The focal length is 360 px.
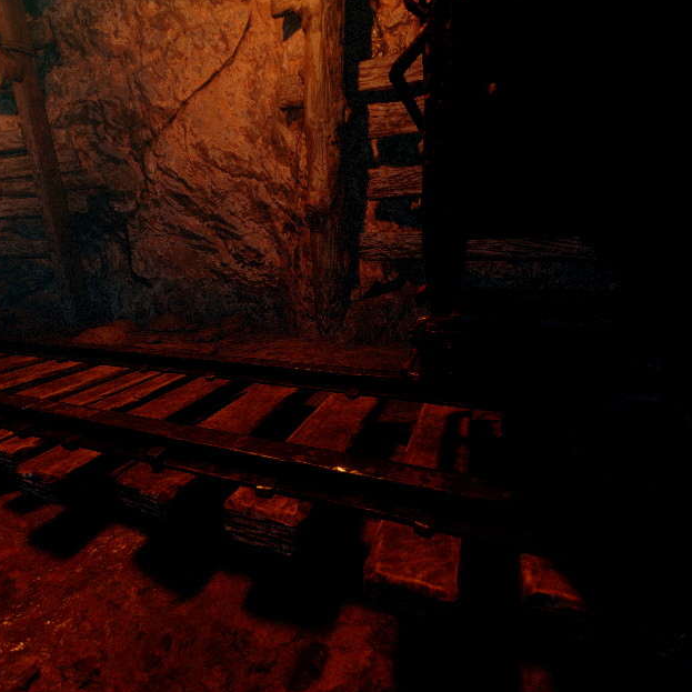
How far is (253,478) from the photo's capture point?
1.05 m

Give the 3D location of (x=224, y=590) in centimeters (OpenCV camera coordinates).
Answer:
(-36, 73, 105)

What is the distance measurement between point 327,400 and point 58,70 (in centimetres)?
565

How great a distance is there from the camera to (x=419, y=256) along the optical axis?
3156 millimetres

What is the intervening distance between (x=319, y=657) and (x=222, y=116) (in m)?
4.48

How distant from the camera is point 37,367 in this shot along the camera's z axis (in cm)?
222

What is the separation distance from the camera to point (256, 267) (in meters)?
4.27

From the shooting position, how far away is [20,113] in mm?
4008

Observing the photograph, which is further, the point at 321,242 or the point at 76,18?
the point at 76,18

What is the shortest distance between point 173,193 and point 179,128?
70 cm

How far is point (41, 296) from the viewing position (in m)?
5.67

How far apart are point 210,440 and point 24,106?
204 inches

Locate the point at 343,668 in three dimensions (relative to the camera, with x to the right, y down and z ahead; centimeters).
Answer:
(-1, 77, 84)

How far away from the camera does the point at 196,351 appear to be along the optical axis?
3.27m

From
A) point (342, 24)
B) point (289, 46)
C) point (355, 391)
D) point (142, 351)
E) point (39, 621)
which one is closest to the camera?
point (39, 621)

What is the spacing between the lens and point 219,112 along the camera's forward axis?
377 cm

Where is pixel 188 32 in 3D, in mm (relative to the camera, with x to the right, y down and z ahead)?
(-1608, -3190, 3644)

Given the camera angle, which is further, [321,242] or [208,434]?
[321,242]

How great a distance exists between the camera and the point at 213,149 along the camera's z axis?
153 inches

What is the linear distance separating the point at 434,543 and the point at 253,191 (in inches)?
159

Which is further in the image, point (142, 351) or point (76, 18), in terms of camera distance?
point (76, 18)

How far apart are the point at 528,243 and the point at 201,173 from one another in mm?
3482

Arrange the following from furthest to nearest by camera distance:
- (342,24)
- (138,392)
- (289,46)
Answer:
(289,46) > (342,24) > (138,392)
